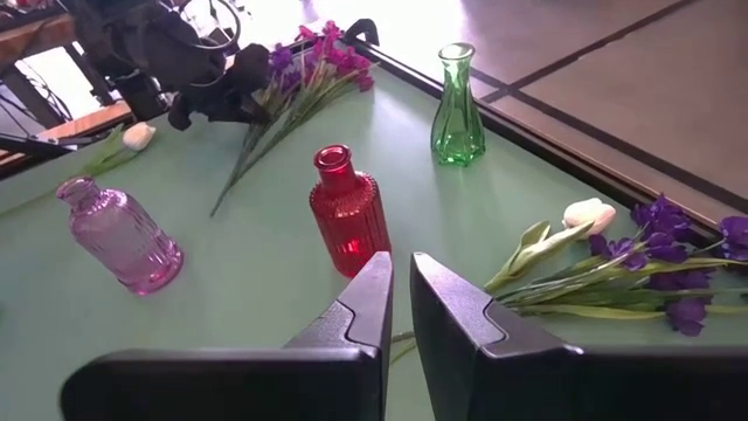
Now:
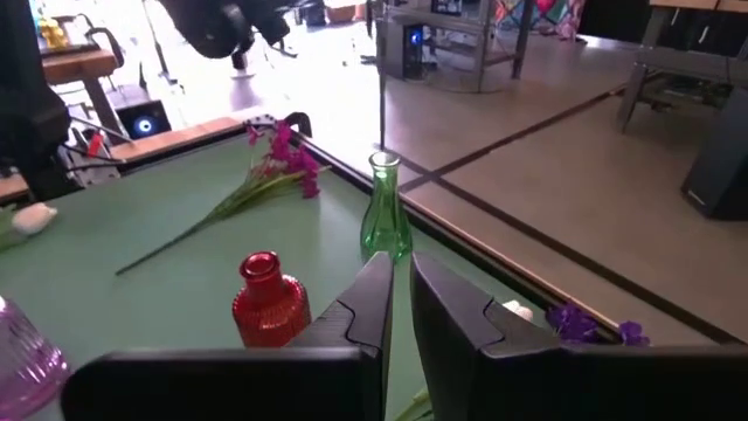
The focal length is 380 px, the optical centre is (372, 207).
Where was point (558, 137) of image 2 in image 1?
[667, 34]
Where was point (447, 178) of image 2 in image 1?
[526, 91]
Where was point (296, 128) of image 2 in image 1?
[362, 36]
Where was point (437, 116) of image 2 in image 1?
[517, 21]
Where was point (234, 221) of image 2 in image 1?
[307, 131]
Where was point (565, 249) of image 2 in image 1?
[662, 165]
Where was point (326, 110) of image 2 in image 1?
[393, 25]
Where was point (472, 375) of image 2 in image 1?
on the gripper
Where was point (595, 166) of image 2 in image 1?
[714, 66]
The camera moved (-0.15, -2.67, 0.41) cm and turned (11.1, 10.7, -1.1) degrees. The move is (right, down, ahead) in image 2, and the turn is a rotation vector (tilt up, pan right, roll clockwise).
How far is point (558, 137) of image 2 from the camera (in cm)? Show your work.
Same point in image 1: (667, 34)
Lens distortion: small
Corrected for the turn = (667, 34) rotated by (-11.1, -10.7, 1.1) degrees = (556, 134)
Disparity in y = 134 - 137 = -3 px, too small to triangulate
Estimated depth ≈ 267.8 cm
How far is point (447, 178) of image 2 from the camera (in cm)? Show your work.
Same point in image 1: (526, 91)
Lens distortion: small
Corrected for the turn = (526, 91) rotated by (-11.1, -10.7, 1.1) degrees = (445, 174)
Disparity in y = 174 - 178 = -4 px, too small to triangulate
Estimated depth ≈ 228.1 cm
